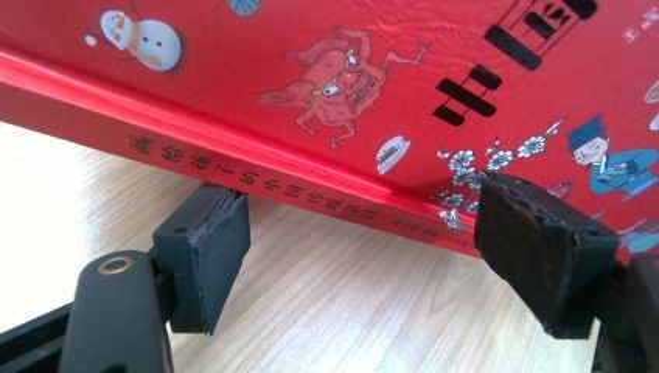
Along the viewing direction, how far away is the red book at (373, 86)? Its depth is about 8.1 cm.
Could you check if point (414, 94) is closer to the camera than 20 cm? Yes
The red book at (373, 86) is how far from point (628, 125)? That's roughly 7.3 cm.
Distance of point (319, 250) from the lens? About 17.8 cm.
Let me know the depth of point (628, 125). I'd say 9.2 cm.
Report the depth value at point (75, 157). Its depth is about 14.1 cm.
